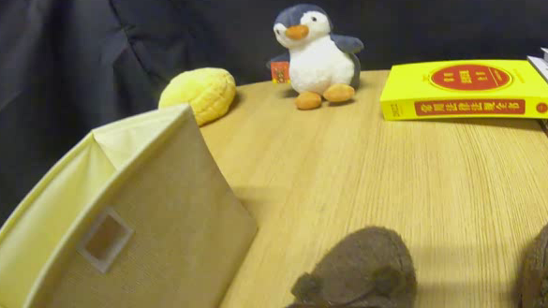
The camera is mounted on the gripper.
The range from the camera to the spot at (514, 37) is 48.0 cm.
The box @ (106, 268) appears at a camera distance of 16.9 cm.
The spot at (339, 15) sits 66.1 cm from the camera.
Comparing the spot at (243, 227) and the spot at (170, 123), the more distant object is the spot at (243, 227).
